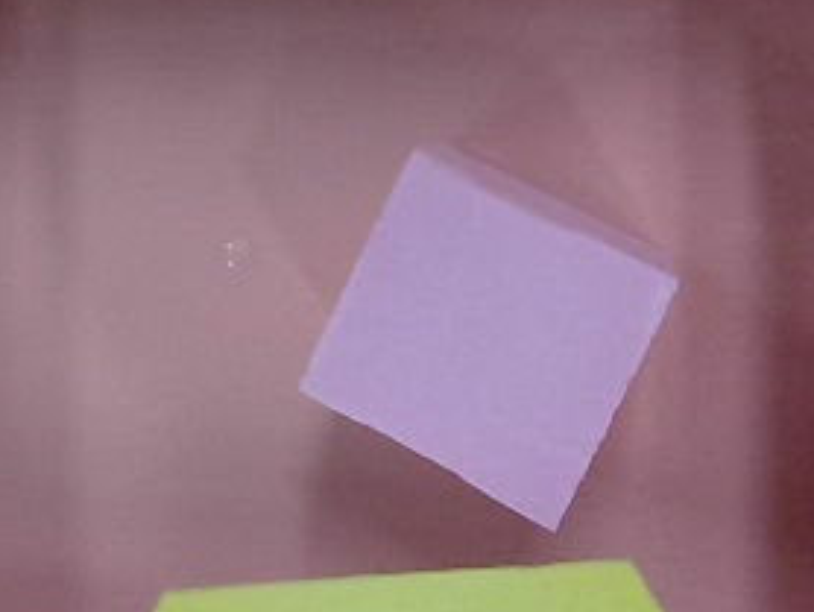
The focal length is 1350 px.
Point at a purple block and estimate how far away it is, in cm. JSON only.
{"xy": [490, 329], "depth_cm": 29.5}
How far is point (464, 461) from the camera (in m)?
0.297
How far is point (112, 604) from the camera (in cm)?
38.2
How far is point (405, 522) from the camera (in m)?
0.360
